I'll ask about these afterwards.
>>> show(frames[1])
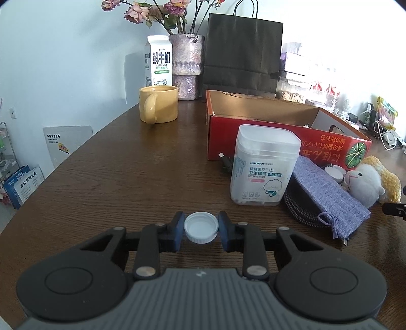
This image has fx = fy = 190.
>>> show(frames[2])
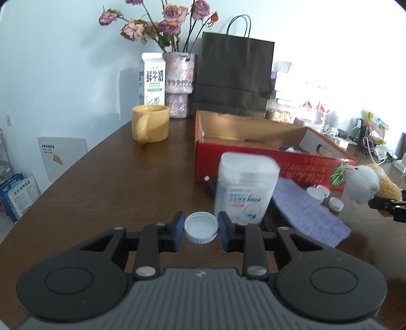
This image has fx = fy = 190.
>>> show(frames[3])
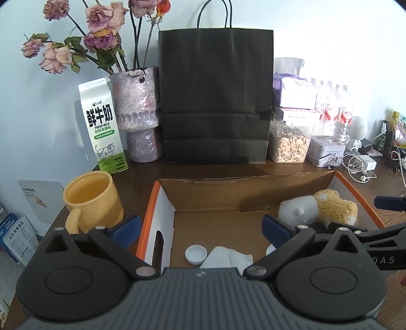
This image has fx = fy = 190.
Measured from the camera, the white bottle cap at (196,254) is 24.2 cm away.
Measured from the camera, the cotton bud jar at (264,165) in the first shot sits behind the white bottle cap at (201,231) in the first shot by 4.1 cm.
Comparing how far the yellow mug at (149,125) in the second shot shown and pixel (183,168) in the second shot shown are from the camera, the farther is the yellow mug at (149,125) in the second shot shown.
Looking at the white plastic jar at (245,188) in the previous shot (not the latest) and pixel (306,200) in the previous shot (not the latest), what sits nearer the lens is the white plastic jar at (245,188) in the previous shot (not the latest).
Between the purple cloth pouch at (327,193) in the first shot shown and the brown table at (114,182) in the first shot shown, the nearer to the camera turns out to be the purple cloth pouch.
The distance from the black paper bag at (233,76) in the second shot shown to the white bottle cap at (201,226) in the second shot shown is 58.9 cm.
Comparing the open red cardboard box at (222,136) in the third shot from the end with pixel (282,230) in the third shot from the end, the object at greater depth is the open red cardboard box at (222,136) in the third shot from the end.
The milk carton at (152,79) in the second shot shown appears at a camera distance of 54.5 cm.
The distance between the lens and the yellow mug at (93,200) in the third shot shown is 24.3 cm.
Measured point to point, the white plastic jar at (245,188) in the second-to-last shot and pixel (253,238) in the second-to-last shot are 11.2 cm apart.
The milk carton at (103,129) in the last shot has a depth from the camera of 38.3 cm.
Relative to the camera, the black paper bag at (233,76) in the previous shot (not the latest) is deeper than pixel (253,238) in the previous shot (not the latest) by 49.9 cm.
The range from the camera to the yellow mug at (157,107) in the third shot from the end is 39.5 cm.
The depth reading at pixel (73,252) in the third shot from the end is 6.0 cm.
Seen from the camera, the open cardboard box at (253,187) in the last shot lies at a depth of 30.3 cm.
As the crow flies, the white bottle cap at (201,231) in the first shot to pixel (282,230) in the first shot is 6.5 cm.
